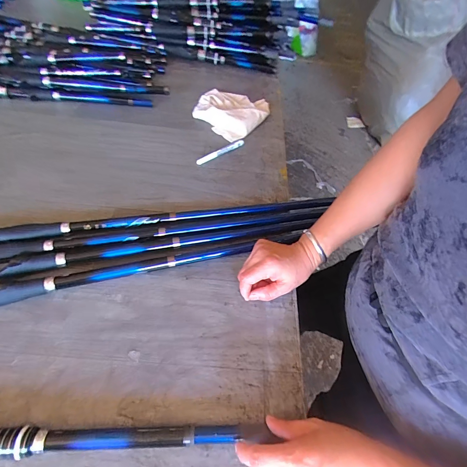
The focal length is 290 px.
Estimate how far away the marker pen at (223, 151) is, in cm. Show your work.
Edge pixels: (196, 163), (244, 141)
Real size across the view ≈ 11.5 cm
Apparent size = √((244 − 196)² + (163 − 141)²) = 53 px
Distance from the camera = focal length × real size ÷ apparent size = 290 × 11.5 ÷ 53 = 62.9 cm
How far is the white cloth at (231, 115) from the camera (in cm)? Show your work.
Edge pixels: (204, 93), (257, 127)
Real size across the view ≈ 15.2 cm
Apparent size = √((257 − 204)² + (127 − 93)²) = 63 px
Distance from the camera = focal length × real size ÷ apparent size = 290 × 15.2 ÷ 63 = 70.0 cm
